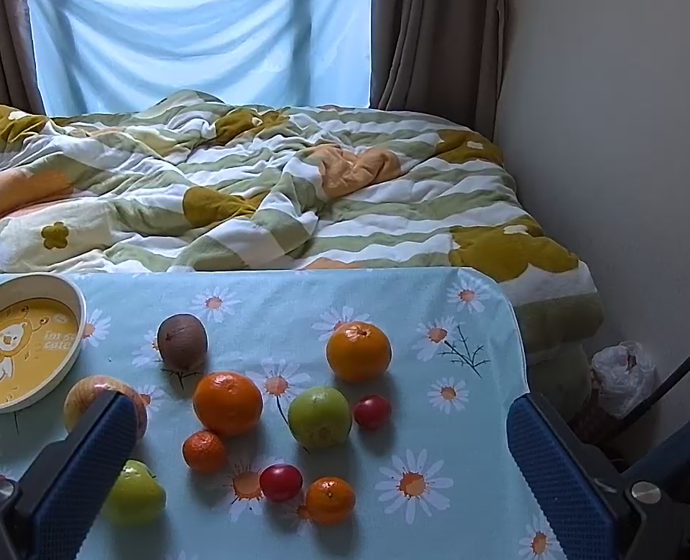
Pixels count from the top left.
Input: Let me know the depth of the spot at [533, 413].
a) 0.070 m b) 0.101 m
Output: b
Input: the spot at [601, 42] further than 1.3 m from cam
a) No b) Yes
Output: a
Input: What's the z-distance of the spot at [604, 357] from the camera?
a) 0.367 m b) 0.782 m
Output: b
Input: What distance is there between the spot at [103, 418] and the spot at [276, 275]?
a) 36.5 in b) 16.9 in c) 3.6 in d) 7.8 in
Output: b
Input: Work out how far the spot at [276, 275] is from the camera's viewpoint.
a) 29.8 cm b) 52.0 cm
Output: b
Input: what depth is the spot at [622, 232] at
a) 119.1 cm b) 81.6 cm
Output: b
